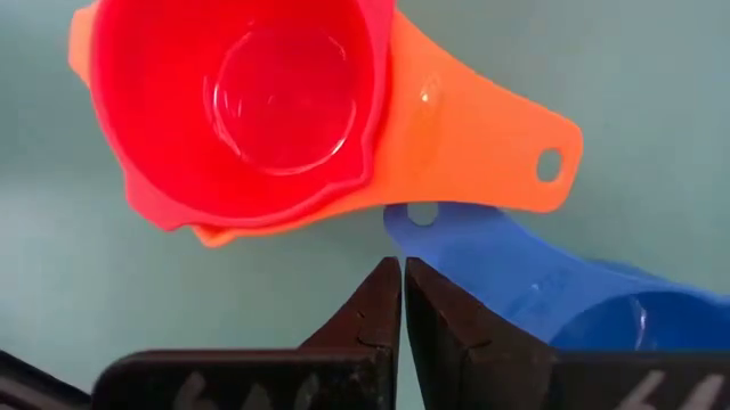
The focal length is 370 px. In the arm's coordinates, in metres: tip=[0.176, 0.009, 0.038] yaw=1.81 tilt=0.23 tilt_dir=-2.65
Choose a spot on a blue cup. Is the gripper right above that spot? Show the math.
Blue cup: pixel (570, 298)
Where the gripper would land: (399, 239)
Error right in the picture: about 0.051 m
Error up in the picture: about -0.009 m
Picture right, in the arm's axes = (cos(yaw), sin(yaw)) = (cos(1.81), sin(1.81)) = (-0.237, 0.972)
Picture up, in the arm's axes = (-sin(yaw), cos(yaw)) = (-0.972, -0.237)
Move = error right * picture right + error up * picture up = 0.051 * (-0.237, 0.972) + (-0.009) * (-0.972, -0.237) = (-0.003, 0.052) m
Target = tip + move = (0.176, 0.009) + (-0.003, 0.052) = (0.173, 0.061) m
Length of the move = sqrt((-0.003)^2 + 0.052^2) = 0.052 m
Lined up (within 0.02 m)? 0.052 >= 0.02, so no
